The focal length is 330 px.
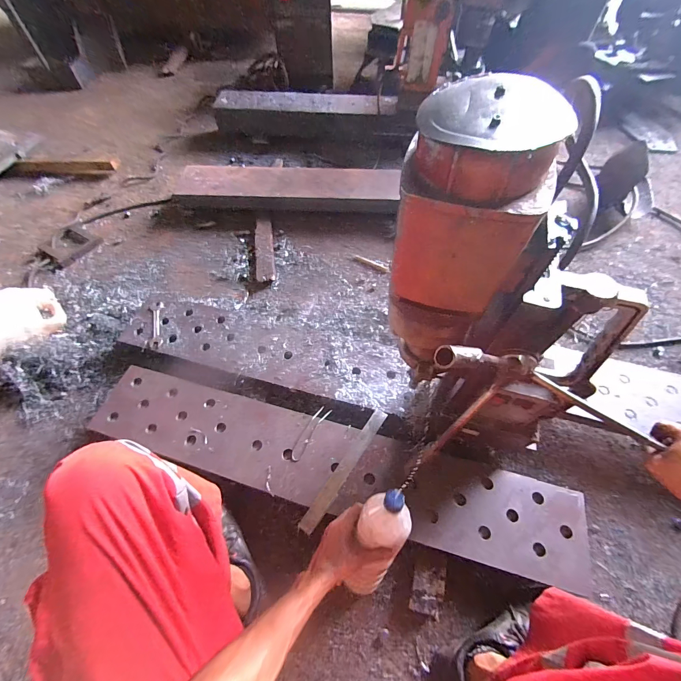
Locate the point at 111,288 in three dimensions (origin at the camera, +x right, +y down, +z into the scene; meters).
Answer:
(-0.808, -0.184, 1.146)

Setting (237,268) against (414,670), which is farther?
(237,268)

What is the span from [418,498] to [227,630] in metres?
0.43

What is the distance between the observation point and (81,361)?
3.169ft

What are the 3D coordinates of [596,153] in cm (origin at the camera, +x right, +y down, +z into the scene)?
(126.7, -92.7, 161.1)

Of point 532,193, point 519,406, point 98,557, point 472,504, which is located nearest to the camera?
point 532,193

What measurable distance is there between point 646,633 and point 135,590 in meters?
0.60

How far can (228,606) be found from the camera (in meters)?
0.44

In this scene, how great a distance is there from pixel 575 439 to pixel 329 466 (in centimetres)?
66.1

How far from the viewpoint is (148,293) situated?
1129 millimetres

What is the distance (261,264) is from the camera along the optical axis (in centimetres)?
118.6

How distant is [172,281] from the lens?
3.849ft

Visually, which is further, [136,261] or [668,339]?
[136,261]

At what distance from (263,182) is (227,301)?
53.2cm

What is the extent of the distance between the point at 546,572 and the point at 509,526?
0.09 meters

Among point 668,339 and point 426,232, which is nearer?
point 426,232

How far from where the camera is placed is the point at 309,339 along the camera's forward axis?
94.2 cm

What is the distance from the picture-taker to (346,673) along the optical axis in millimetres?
633

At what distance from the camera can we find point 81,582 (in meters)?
0.35

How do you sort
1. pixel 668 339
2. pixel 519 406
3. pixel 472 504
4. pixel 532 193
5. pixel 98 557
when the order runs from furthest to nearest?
1. pixel 668 339
2. pixel 472 504
3. pixel 519 406
4. pixel 98 557
5. pixel 532 193

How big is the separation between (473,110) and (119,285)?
1258 mm

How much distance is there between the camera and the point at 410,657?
643 millimetres

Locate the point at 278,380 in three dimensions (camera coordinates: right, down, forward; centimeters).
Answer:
(-16.7, 10.8, 87.5)
